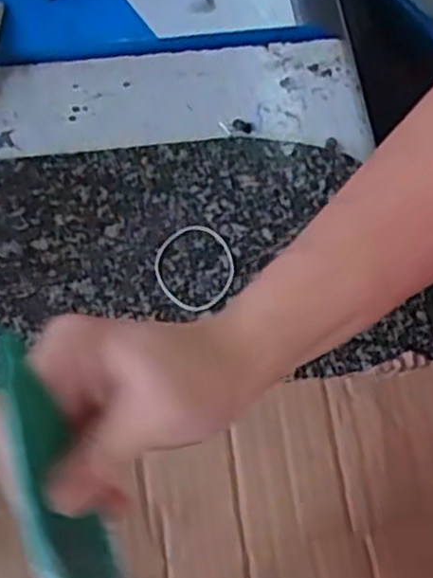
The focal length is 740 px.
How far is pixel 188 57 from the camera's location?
0.56m

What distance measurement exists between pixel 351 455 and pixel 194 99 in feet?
0.92

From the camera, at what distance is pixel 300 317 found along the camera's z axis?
0.929 ft

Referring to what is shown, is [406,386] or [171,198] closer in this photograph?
[406,386]

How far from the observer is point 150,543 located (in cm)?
39.4

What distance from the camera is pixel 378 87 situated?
1035mm

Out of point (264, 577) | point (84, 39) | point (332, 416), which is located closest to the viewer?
point (264, 577)

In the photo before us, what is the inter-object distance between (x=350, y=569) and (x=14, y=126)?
36.4 centimetres

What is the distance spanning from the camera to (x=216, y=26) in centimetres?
56.8

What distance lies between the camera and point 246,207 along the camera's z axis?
49.1cm

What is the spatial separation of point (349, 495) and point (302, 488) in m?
0.03

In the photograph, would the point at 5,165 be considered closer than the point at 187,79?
Yes

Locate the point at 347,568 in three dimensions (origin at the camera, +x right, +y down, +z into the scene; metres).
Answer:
(0.072, 0.153, 0.390)

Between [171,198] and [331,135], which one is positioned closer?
[171,198]

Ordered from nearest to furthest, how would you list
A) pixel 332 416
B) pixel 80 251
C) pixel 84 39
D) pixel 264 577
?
1. pixel 264 577
2. pixel 332 416
3. pixel 80 251
4. pixel 84 39

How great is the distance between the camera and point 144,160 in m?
0.50

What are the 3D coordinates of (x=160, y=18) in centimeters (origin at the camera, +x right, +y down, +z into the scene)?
(-4.0, -18.9, 55.7)

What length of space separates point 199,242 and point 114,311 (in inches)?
2.78

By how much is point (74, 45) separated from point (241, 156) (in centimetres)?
14.8

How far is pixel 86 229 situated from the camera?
18.71 inches

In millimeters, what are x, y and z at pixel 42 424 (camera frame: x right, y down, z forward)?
(-57, 45, 238)

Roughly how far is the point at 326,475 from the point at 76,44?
346mm

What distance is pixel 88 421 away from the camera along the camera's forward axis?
0.854 feet
